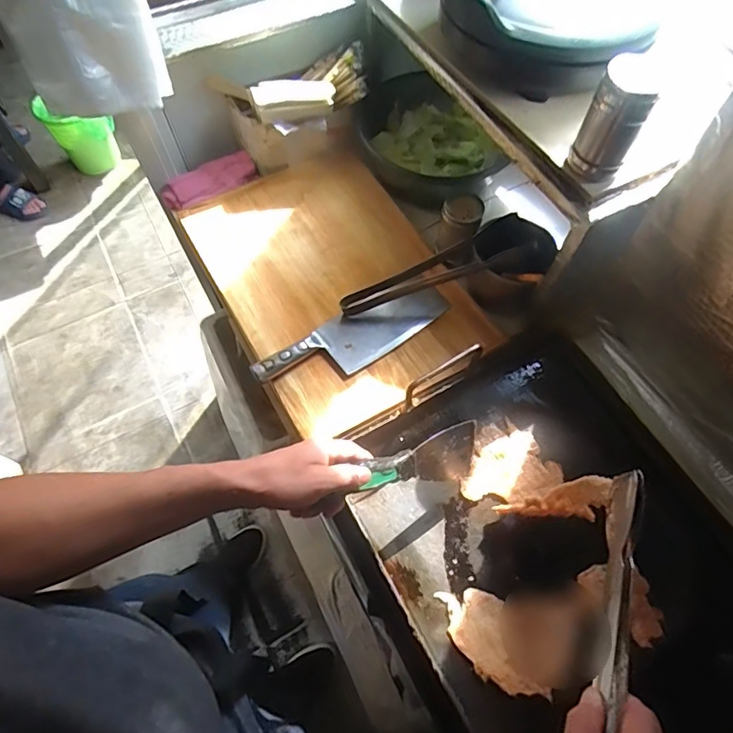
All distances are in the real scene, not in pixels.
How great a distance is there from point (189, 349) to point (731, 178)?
147.9cm

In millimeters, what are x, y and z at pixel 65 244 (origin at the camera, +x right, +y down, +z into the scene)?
(-1176, -476, 1936)

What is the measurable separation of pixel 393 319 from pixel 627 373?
0.37m

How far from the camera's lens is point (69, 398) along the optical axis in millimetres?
1614

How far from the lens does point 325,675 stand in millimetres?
1190

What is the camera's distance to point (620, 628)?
1.287 feet

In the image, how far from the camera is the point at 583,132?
0.57 metres

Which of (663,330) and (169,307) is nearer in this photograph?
(663,330)

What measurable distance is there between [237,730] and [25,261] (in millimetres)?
2014

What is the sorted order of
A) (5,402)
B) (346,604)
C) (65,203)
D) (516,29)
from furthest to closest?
(65,203), (5,402), (346,604), (516,29)

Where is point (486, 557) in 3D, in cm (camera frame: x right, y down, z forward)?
(15.0, 23.8, 61.8)

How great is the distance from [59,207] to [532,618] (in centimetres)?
227.0

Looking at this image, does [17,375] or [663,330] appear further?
[17,375]

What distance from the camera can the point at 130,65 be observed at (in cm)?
66.4

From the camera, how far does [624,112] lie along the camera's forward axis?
0.53 meters

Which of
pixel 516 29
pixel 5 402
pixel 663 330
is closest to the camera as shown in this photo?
pixel 516 29

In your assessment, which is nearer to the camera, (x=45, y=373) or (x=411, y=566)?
(x=411, y=566)

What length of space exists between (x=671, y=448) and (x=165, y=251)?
174.0cm

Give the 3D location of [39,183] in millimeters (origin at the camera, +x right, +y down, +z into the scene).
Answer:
(-1343, -752, 2037)

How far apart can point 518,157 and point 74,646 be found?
2.215 feet

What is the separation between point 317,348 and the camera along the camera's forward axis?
27.98 inches

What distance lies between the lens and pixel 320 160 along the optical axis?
87.4cm

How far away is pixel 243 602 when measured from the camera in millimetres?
1296
